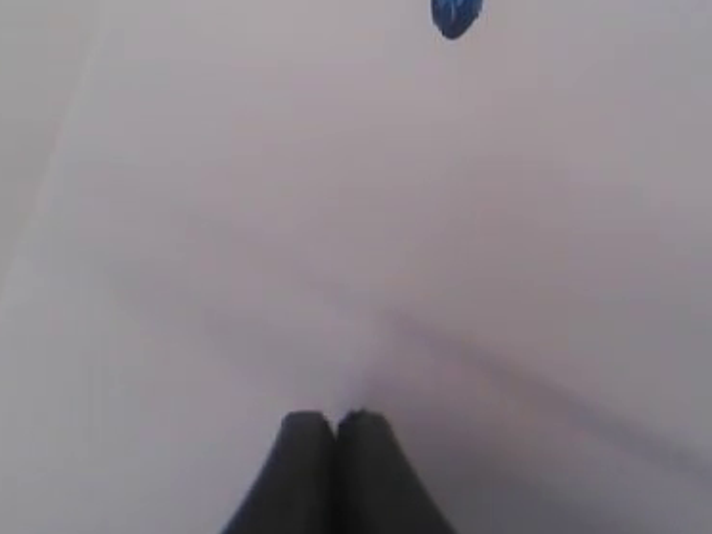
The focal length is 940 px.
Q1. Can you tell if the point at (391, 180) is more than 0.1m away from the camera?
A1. yes

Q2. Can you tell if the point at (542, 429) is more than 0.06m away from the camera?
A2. yes

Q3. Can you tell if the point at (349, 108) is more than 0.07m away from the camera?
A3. yes

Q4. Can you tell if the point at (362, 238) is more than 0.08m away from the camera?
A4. yes

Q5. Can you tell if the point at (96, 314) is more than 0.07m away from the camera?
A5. yes

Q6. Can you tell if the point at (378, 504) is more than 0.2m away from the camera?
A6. no

